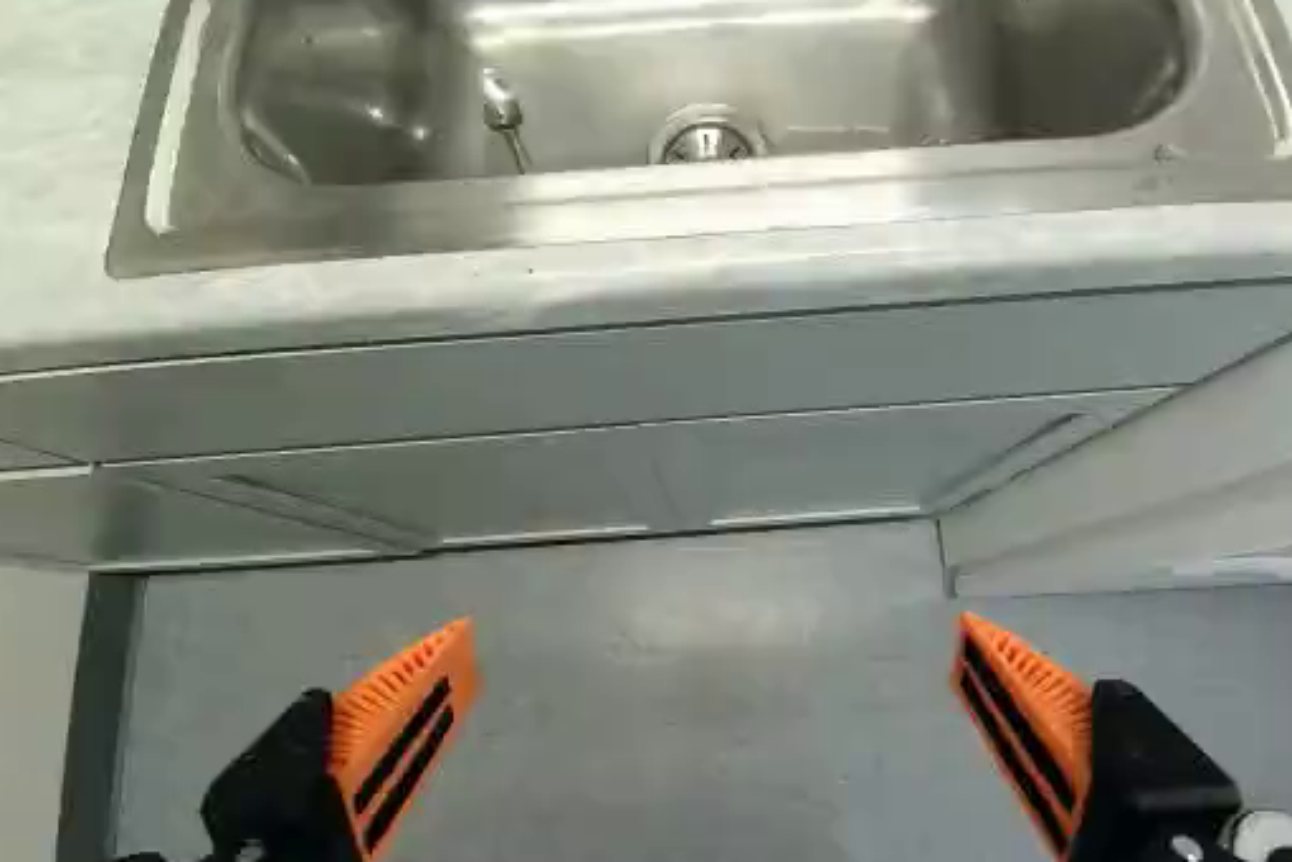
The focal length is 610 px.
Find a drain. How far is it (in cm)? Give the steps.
Position in the image: (700, 133)
Edges: (657, 135), (758, 135)
Span in the image = 758 - 657 = 101 px
Real span ≈ 9.3 cm
Depth = focal length * real span / span in the image = 610 * 9.3 / 101 = 56.2 cm
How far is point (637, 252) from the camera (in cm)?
29.5
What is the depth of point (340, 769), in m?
0.12
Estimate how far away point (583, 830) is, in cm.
99.8
